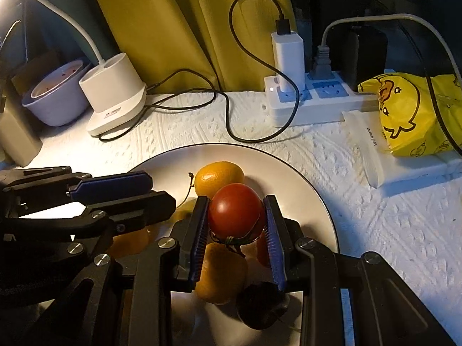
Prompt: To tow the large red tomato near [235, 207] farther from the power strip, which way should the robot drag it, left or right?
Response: Left.

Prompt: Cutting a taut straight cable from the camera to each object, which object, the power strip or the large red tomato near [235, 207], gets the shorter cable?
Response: The large red tomato.

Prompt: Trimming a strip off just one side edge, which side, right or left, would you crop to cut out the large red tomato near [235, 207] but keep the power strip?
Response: Left.

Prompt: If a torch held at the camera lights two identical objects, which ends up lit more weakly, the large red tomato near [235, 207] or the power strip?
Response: The power strip.

